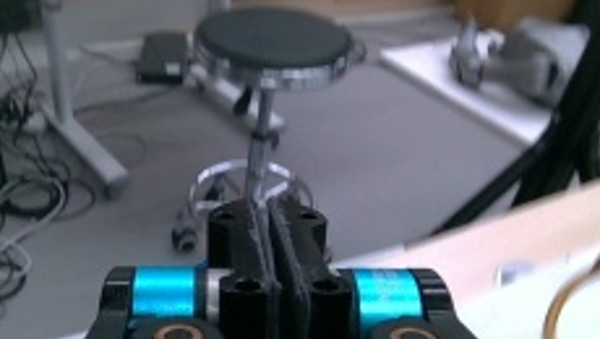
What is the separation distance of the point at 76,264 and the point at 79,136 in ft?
1.575

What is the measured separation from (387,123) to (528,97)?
23.72 inches

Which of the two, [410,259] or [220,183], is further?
[220,183]

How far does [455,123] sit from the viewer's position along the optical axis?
7.181 ft

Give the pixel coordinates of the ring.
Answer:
(583, 288)

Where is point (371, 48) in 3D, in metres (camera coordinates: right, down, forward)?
(0.309, -0.543, 2.707)

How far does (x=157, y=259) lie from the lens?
4.455ft

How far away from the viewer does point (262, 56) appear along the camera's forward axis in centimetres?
105.1

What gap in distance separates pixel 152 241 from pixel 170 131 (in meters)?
0.551

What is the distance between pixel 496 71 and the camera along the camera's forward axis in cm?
229.7

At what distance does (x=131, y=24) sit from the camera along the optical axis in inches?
69.40

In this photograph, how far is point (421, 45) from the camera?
8.870 feet

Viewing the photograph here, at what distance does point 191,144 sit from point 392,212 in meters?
0.661

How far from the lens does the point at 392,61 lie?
2.522 metres

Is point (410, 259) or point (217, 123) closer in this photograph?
point (410, 259)

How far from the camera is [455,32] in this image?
2994 mm

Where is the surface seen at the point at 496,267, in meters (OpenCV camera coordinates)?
(0.175, 0.090, 0.542)

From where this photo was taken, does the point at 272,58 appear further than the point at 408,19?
No
